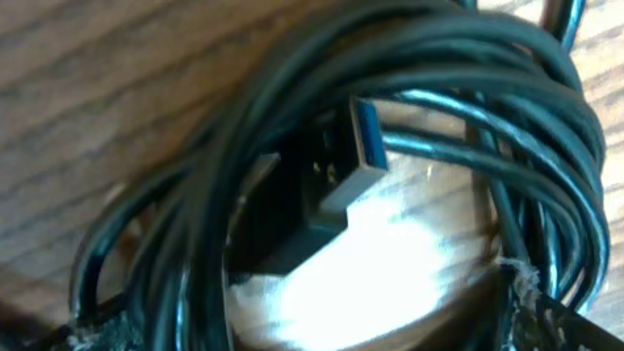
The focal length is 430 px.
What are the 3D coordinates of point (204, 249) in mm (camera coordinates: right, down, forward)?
(-19, 13, 78)

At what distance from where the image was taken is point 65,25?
0.234 ft

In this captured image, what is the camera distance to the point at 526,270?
10.1 centimetres

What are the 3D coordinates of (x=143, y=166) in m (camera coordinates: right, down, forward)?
(-0.032, -0.002, 0.085)

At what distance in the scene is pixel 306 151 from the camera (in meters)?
0.074

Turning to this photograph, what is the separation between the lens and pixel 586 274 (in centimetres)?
10.4

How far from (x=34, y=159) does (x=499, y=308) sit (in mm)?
112

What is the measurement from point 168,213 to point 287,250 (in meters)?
0.024

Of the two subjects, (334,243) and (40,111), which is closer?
(40,111)

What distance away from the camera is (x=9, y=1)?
0.069 meters

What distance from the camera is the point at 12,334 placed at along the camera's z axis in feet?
0.331

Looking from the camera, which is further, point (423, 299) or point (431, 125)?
point (423, 299)

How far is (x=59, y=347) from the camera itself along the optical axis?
6.8cm

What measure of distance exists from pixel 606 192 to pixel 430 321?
5.8cm

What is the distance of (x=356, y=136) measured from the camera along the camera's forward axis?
6.7 centimetres

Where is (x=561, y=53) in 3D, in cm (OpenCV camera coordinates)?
(5.0, -2.4, 8.0)

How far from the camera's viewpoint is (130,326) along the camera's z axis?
8.5 centimetres

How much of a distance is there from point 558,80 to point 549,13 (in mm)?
13

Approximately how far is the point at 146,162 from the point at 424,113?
0.056m

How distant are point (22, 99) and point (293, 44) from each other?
0.156 ft

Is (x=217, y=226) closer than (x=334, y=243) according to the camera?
Yes
